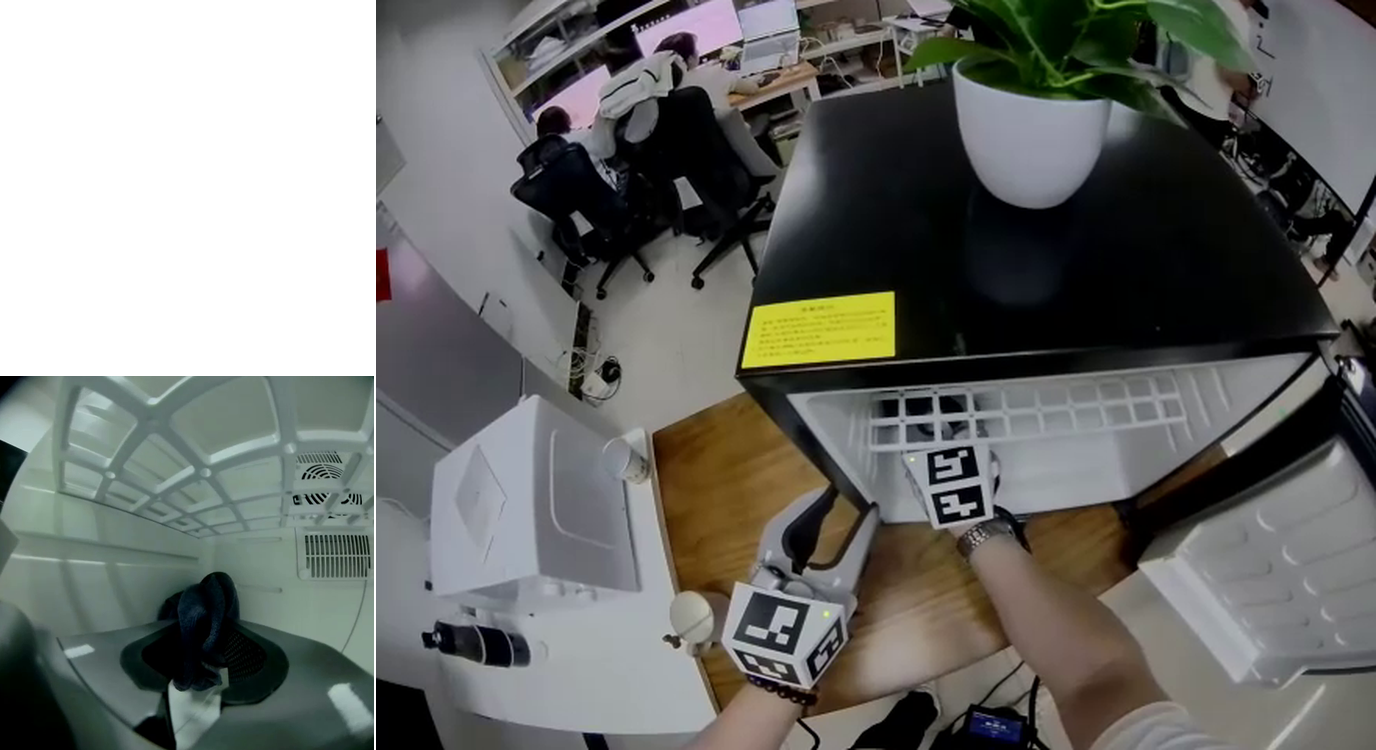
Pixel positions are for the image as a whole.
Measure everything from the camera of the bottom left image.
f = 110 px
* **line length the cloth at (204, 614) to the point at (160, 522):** 9.2 cm
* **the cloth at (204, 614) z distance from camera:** 8.4 cm
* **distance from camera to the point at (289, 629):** 8.9 cm
